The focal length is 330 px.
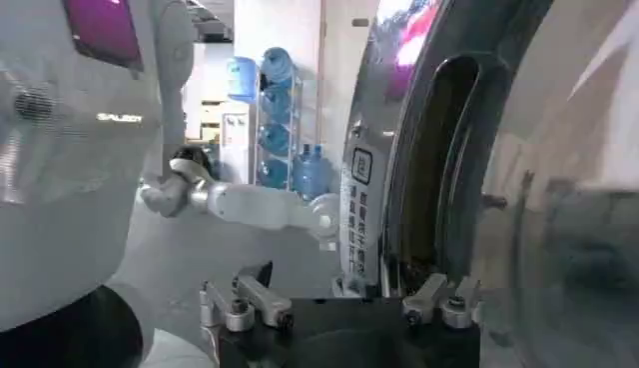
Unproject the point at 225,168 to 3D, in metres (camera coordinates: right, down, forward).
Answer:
(-0.677, -0.152, 2.279)

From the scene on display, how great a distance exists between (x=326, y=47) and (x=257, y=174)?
1.05 metres

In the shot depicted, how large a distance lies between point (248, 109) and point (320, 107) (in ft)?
1.70

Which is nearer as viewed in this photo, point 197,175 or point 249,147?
point 197,175

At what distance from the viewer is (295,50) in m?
2.39

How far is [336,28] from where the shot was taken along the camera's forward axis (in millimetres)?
2393

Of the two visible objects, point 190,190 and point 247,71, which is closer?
point 190,190

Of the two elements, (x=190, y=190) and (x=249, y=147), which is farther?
(x=249, y=147)

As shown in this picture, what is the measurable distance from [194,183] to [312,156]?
1.53 meters

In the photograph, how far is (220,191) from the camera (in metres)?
0.61

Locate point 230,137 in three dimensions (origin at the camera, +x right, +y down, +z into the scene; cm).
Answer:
(-64.3, -36.5, 227.8)

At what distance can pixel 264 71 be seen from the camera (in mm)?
2277

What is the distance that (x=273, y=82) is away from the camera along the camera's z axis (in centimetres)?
227.3

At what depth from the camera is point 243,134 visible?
2.27 m

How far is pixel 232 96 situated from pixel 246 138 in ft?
1.03

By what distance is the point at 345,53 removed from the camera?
7.850 feet

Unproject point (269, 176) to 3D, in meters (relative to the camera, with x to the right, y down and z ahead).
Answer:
(-0.368, -0.095, 2.248)

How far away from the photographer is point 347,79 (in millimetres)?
2393

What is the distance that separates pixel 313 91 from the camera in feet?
7.84

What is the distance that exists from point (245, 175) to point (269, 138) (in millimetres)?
301

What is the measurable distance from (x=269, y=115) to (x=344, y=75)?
62.9 centimetres
